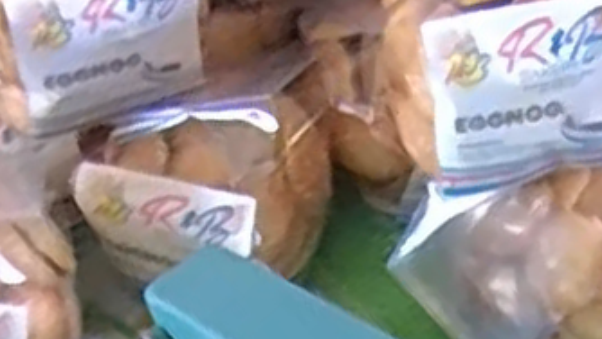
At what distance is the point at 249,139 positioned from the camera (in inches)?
17.87

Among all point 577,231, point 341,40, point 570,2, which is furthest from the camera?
point 341,40

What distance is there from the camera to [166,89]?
1.538 feet

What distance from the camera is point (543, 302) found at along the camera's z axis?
410mm

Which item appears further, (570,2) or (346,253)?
(346,253)

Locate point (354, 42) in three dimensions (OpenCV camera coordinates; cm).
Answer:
(2.2, -5.3, 49.8)

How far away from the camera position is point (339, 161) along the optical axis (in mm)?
499

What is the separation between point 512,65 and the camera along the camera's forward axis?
0.386 metres

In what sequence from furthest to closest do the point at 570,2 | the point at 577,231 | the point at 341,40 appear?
the point at 341,40 > the point at 577,231 > the point at 570,2

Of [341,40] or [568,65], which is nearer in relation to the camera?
[568,65]

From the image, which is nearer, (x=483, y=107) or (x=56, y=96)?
(x=483, y=107)

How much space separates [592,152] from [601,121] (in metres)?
0.014

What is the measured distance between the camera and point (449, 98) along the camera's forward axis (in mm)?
390

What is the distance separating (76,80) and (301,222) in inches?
4.02

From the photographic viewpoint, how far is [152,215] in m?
0.457

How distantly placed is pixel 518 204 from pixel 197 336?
4.98 inches

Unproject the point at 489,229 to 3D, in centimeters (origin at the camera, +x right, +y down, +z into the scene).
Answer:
(6.9, 2.2, 43.1)

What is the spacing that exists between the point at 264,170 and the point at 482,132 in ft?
0.312

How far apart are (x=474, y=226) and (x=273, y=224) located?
0.077 m

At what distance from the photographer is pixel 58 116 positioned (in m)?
0.455

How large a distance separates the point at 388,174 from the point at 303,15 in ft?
0.259

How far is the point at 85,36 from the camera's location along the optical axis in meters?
0.430

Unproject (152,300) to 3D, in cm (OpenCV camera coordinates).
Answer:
(-4.7, 4.1, 37.8)
